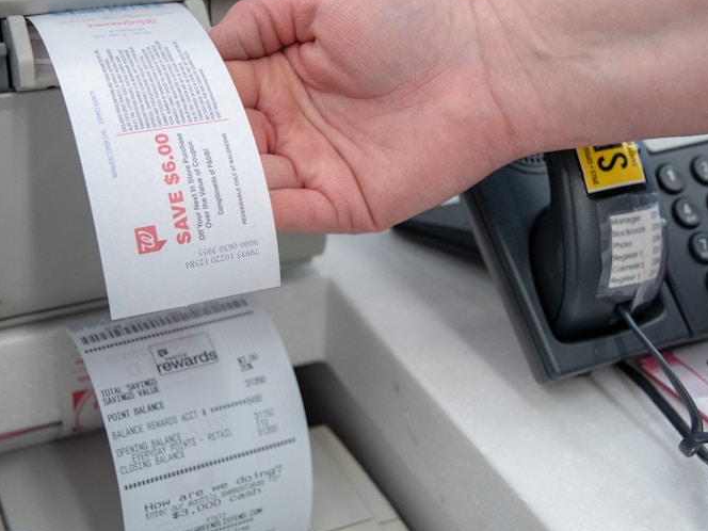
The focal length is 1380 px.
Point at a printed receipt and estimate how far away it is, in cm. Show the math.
Location: (163, 158)
Edges: (110, 9), (212, 299)
Apparent span = √((212 - 110)² + (299 - 9)²) = 307 px
Real span ≈ 13.2 cm
Depth = focal length × real span / apparent span = 1380 × 13.2 / 307 = 59.3 cm
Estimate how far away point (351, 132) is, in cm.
69.9
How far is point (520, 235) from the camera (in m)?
0.690
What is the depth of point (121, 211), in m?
0.575
